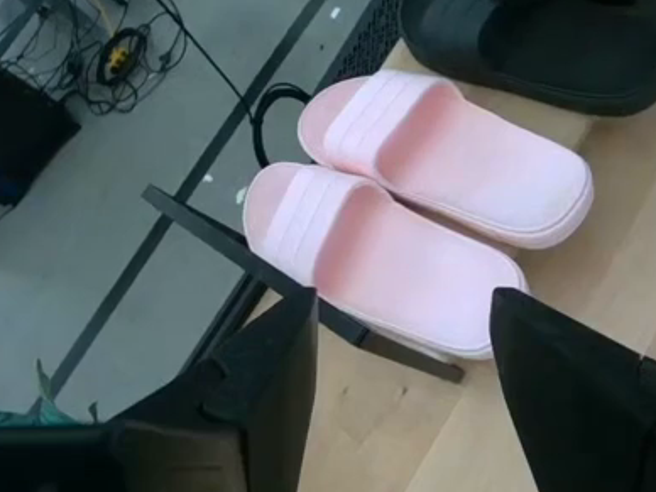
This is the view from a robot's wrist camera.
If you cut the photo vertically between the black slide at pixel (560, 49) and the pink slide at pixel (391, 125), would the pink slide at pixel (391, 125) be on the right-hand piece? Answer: no
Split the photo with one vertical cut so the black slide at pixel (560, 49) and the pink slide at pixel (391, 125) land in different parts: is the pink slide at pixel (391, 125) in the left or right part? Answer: left
